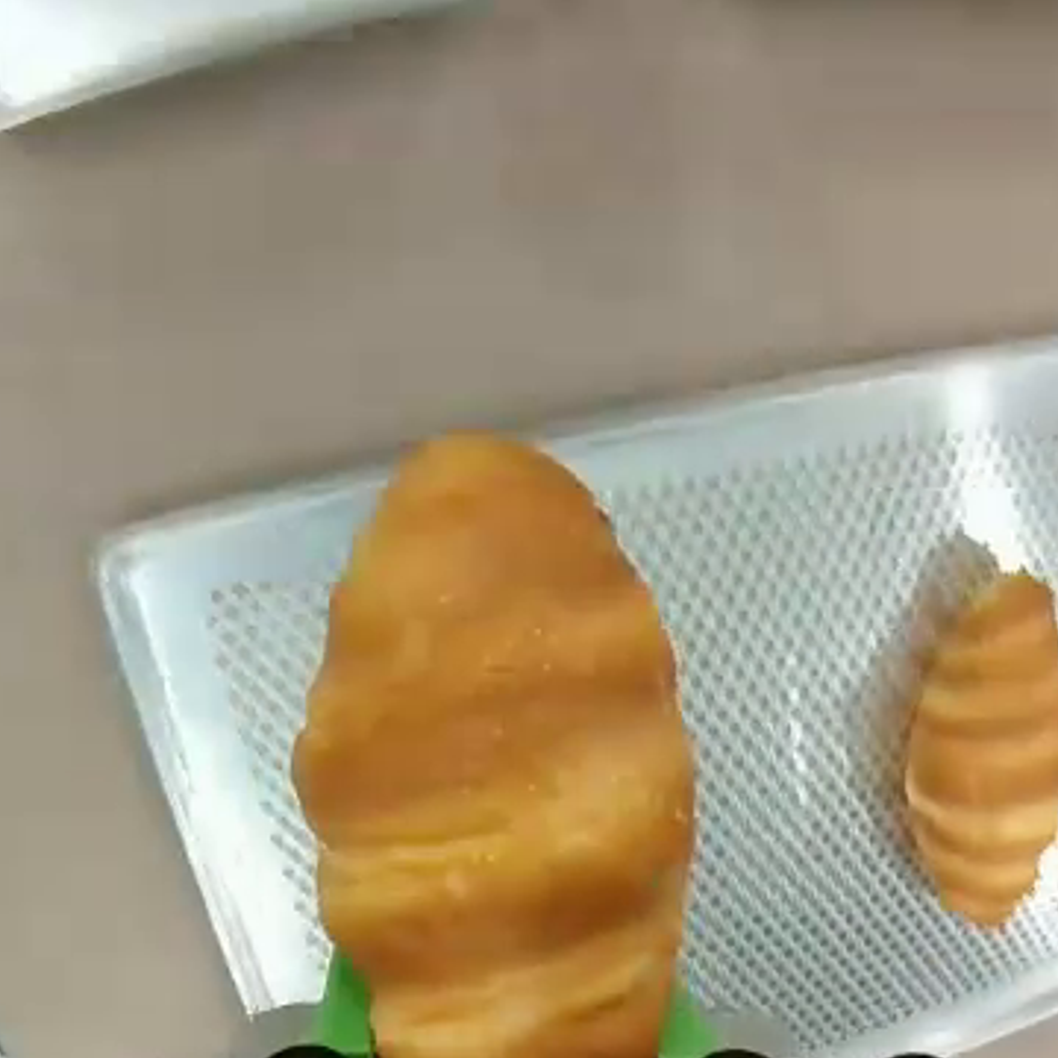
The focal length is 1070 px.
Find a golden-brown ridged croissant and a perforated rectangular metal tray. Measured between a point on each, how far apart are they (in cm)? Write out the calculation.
Golden-brown ridged croissant: at (495, 777), depth ≈ 10.4 cm
Perforated rectangular metal tray: at (789, 512), depth ≈ 35.9 cm
Gap across the image ≈ 11.8 cm
Depth gap = 35.9 − 10.4 = 25.5 cm
Straight-line distance = √(gap across the image² + depth gap²) = √(11.8² + 25.5²) = 28.1 cm
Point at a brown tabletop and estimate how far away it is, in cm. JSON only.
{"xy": [436, 218], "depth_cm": 31.5}
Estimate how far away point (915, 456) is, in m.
0.359
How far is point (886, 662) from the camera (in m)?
0.383
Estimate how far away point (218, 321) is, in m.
0.316
